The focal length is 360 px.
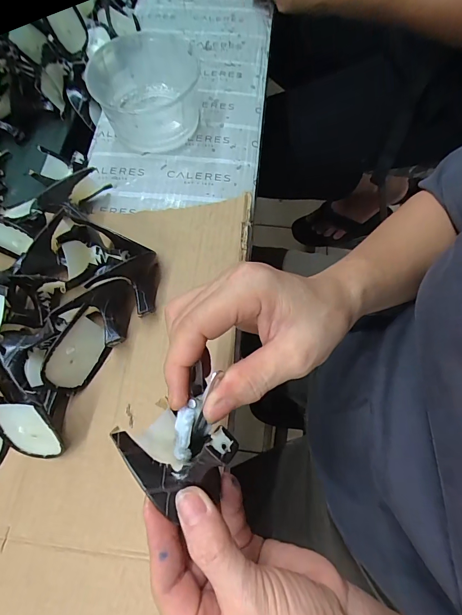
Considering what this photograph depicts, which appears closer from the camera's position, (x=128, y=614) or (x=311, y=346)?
(x=311, y=346)

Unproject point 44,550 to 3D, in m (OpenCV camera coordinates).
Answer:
(-0.136, 0.177, 0.261)

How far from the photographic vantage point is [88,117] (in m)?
0.474

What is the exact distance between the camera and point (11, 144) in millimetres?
439

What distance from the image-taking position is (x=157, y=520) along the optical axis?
0.615 feet

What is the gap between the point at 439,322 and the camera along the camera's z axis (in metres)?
0.208

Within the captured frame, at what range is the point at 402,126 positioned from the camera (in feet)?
1.809

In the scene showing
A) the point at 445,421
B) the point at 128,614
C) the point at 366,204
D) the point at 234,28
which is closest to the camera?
the point at 445,421

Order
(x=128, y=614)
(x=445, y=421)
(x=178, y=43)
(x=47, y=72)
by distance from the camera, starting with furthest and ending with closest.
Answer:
(x=47, y=72) → (x=178, y=43) → (x=128, y=614) → (x=445, y=421)

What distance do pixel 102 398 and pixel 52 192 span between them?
0.665ft

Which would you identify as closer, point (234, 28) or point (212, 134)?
point (212, 134)

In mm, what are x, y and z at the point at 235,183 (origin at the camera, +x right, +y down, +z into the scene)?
(5, -136, 394)

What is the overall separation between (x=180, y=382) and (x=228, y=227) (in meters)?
0.205

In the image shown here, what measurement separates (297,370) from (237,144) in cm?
31.1

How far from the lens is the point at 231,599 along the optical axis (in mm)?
166

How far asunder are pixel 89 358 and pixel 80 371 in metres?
0.012

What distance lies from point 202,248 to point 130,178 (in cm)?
13.0

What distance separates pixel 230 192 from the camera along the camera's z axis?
15.41 inches

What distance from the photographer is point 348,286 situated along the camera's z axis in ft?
0.785

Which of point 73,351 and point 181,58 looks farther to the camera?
point 181,58

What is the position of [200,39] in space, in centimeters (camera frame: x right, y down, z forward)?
(-4.2, -37.6, 50.1)

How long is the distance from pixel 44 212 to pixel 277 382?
1.007 feet

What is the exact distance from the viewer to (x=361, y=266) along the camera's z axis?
25.7 cm
